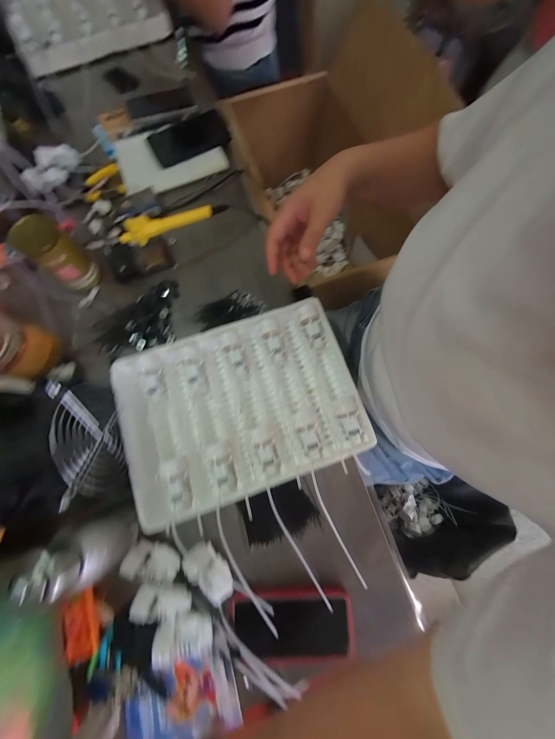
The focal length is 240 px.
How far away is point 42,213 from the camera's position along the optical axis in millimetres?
385

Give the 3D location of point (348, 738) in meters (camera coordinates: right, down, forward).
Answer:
(0.061, 0.320, 0.207)

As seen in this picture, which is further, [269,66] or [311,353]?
[269,66]

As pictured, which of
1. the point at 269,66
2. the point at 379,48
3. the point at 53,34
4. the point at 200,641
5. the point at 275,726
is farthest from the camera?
the point at 379,48

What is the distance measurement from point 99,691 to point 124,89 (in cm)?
106.9

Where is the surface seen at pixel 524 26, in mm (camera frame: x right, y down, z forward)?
(933, -1298, 902)

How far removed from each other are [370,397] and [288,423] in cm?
16.5

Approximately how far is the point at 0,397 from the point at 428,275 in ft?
1.525

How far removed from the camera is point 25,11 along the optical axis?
51.3cm

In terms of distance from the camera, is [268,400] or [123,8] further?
[123,8]

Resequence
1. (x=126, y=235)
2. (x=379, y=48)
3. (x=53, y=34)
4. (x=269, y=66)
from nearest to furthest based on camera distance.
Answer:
(x=126, y=235)
(x=53, y=34)
(x=269, y=66)
(x=379, y=48)

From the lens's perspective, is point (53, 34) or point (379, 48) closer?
point (53, 34)

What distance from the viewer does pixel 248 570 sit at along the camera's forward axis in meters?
0.342

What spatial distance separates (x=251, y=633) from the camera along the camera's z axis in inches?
12.54

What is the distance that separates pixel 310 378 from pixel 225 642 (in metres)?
0.369

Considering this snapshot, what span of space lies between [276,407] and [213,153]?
53.3cm

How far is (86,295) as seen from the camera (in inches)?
17.08

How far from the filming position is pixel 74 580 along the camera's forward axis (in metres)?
0.254

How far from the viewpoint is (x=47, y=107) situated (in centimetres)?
51.7

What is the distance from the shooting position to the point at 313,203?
0.948 ft

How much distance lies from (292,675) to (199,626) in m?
0.134

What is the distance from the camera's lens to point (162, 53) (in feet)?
1.948

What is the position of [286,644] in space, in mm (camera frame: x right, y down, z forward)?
(12, 369, 319)
